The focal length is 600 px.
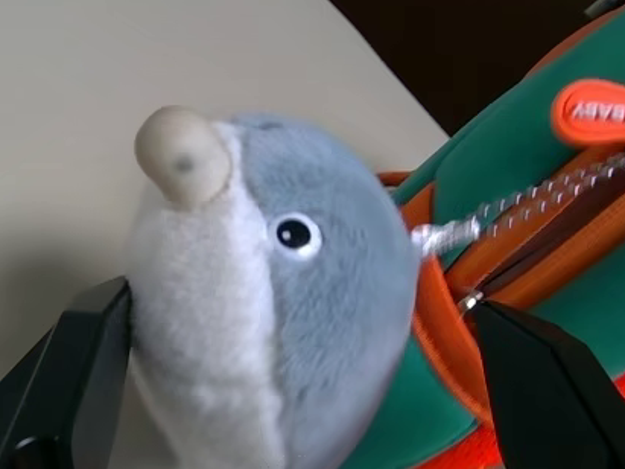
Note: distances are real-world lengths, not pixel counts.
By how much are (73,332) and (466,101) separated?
213.7 centimetres

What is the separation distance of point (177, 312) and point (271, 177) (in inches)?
1.23

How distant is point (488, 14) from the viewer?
1.966 meters

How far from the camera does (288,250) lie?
0.111 m

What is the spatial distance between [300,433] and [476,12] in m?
2.068

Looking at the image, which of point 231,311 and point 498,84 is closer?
point 231,311

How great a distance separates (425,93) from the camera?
2144 mm

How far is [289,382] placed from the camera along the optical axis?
10.9cm

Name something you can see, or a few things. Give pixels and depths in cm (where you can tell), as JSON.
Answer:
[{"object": "silver zipper chain", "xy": [563, 191]}, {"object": "grey-white plush charm", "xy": [259, 322], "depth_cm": 10.9}]

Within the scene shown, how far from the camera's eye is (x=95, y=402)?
0.291ft

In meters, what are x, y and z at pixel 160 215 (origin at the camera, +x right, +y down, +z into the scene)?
(-0.029, -0.004, 0.114)

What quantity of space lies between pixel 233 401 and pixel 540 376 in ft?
0.177

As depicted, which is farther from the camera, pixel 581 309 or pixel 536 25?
pixel 536 25

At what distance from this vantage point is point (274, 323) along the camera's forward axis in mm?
109

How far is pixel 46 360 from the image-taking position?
0.087 meters

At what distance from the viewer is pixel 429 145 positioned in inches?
22.22

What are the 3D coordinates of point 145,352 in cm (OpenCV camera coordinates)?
(-3.3, 2.3, 11.6)

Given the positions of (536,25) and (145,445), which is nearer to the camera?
(145,445)
